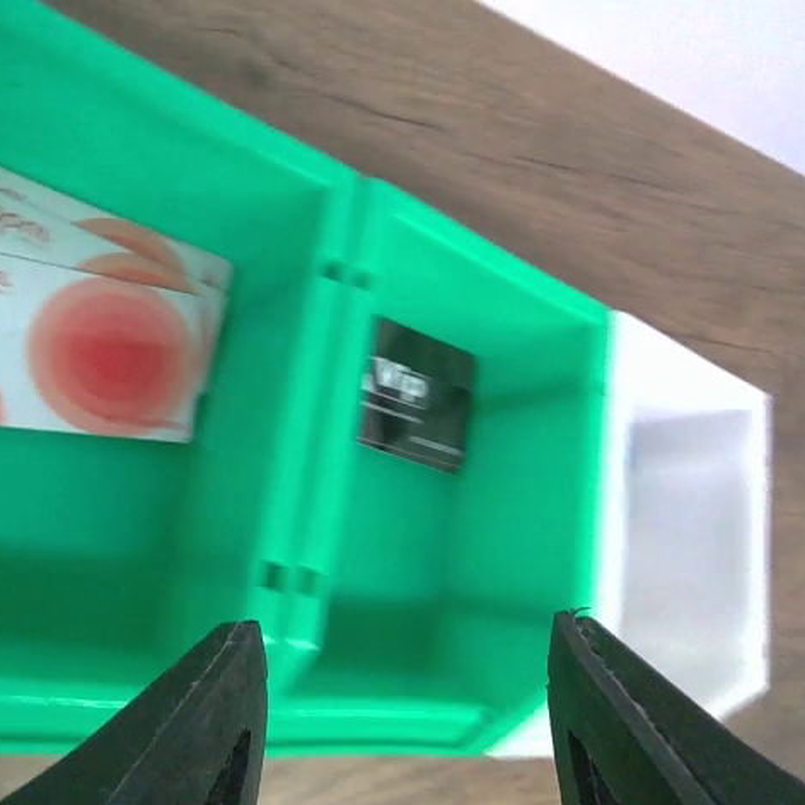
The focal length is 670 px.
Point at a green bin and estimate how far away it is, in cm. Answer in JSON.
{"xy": [34, 570], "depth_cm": 20.9}
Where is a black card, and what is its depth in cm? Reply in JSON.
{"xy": [418, 379], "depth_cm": 29.4}
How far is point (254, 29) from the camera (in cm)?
28.4
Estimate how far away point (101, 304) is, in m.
0.224
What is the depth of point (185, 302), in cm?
24.2
